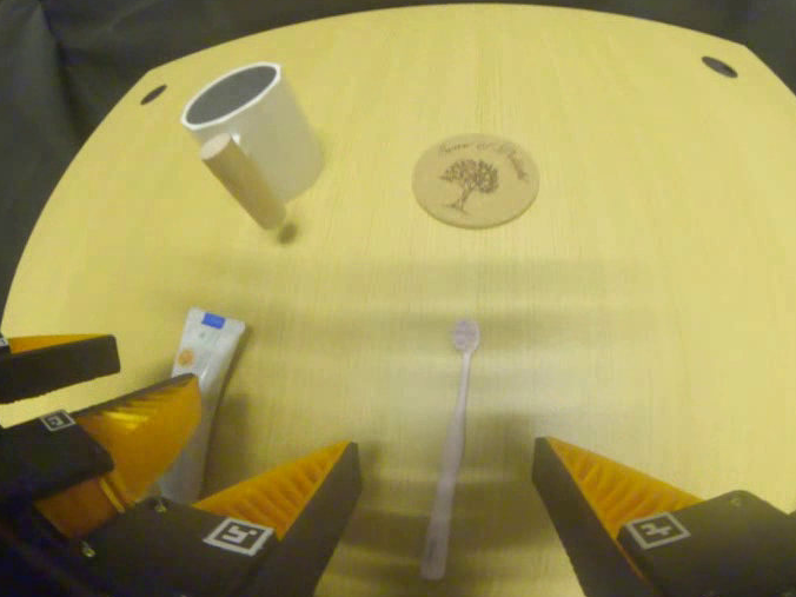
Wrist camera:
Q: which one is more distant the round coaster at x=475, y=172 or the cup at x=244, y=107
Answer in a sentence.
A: Of the round coaster at x=475, y=172 and the cup at x=244, y=107, the one with the larger depth is the round coaster.
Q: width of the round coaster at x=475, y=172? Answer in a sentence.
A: The width across the round coaster at x=475, y=172 works out to 9 cm.
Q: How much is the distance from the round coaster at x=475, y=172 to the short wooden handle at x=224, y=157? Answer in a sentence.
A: The round coaster at x=475, y=172 and the short wooden handle at x=224, y=157 are 17 cm apart.
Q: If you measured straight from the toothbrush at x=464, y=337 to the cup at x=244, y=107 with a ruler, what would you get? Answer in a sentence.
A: The cup at x=244, y=107 lies at a distance from the toothbrush at x=464, y=337 of about 21 cm.
